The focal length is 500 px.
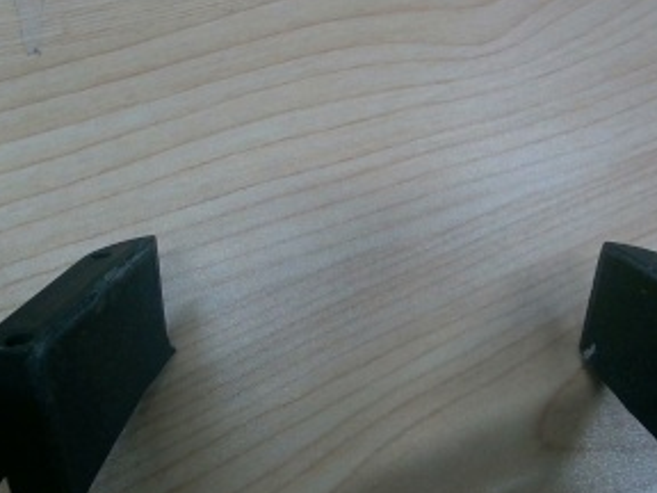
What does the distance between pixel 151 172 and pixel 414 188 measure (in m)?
0.063

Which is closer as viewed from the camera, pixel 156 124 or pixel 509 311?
pixel 509 311

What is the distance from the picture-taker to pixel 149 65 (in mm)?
135

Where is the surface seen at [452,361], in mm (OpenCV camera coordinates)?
(25, 23, 100)

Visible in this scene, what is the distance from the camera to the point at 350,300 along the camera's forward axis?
4.15 inches

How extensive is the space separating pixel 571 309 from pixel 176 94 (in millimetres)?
109

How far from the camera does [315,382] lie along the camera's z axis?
0.322ft

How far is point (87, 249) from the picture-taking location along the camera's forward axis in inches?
4.34

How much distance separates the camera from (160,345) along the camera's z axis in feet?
0.308

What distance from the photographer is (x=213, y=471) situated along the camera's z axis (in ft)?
0.298

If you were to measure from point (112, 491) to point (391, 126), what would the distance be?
0.328 ft

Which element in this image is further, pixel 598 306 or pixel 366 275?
pixel 366 275

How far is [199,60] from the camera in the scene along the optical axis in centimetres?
13.6

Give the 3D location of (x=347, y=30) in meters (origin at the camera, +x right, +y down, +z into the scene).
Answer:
(0.006, -0.061, 0.141)

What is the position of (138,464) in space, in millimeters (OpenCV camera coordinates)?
(-35, 40, 91)

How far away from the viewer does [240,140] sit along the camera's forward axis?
0.124 m

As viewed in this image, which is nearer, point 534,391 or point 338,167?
point 534,391

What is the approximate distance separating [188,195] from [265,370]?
46 mm

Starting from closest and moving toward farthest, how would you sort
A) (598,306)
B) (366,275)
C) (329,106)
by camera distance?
(598,306) → (366,275) → (329,106)

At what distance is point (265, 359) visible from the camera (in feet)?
0.328

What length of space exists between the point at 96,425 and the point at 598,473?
8.7cm

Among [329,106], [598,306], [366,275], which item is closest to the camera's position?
[598,306]
